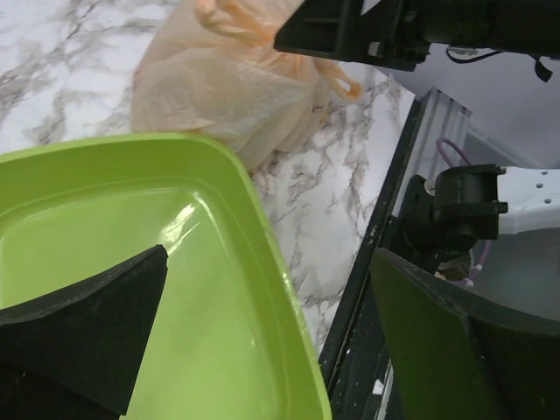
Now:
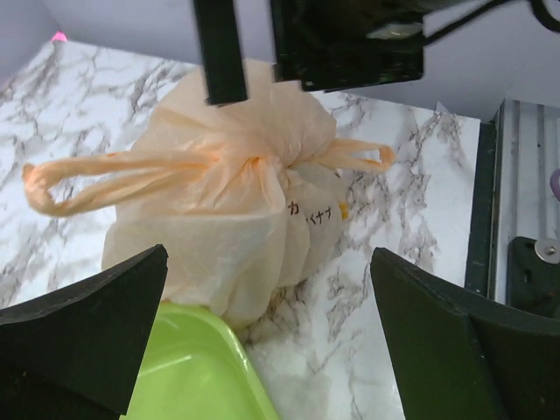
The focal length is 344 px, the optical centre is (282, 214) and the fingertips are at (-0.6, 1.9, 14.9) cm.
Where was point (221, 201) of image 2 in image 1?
[272, 67]
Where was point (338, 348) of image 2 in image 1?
[292, 211]
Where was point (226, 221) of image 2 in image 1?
[279, 79]
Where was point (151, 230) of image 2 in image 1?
[222, 67]
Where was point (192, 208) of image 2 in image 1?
[252, 64]
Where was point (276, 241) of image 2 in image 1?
[300, 106]
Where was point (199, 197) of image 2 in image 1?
[260, 58]
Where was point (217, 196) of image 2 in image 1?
[272, 62]
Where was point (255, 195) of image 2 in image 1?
[292, 72]
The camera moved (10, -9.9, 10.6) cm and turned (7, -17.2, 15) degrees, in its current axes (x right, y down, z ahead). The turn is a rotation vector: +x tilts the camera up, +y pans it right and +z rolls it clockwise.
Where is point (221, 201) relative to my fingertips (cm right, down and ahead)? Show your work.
Same point in image 1: (272, 67)
Lens distortion: small
Without the rotation = (272, 67) rotated by (-7, 17.2, -15) degrees = (342, 106)
Shift in x = 342 − 221 = 121 px
Pixels from centre = 342 − 282 = 60 px
Depth = (focal length × move right − pixels from centre × move ahead) / shift = (344 × 10 − 60 × 10.6) / 121 = (3440 − 636) / 121 = 2804 / 121 = 23.2 cm
Right of the camera = (x − centre x) × depth / focal length = (221 − 282) × 23.2 / 344 = -4.1 cm
Down from the camera = (y − centre y) × depth / focal length = (201 − 214) × 23.2 / 344 = -0.9 cm
From the fingertips = (right, down, depth) − fingertips = (-4.1, -0.9, 23.2) − (-0.6, 1.9, 14.9) = (-3.5, -2.8, 8.3) cm
Between the fingers? no
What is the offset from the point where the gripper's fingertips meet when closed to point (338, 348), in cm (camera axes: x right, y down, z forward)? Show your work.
Same point in image 1: (292, 211)
Lens distortion: small
Without the rotation = (292, 211) rotated by (-7, 17.2, -15) degrees = (403, 237)
Shift in y = 237 − 348 = -111 px
Pixels from centre = 237 − 214 = 23 px
Depth = (focal length × move down − pixels from centre × move ahead) / shift = (344 × (-9.9) − 23 × 10.6) / (-111) = (-3405.6 − 243.8) / (-111) = -3649.4 / (-111) = 32.9 cm
Right of the camera ≈ 5.4 cm
Down from the camera ≈ 13.0 cm
From the fingertips = (right, down, depth) − fingertips = (5.4, 13.0, 32.9) − (-0.6, 1.9, 14.9) = (6.0, 11.1, 18.0) cm
Between the fingers? no
